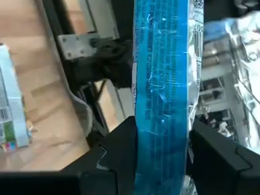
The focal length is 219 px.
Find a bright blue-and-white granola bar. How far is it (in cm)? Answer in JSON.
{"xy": [159, 59], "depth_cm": 9.6}
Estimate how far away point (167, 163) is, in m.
0.092
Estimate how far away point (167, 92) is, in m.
0.093
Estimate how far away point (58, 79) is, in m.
0.427
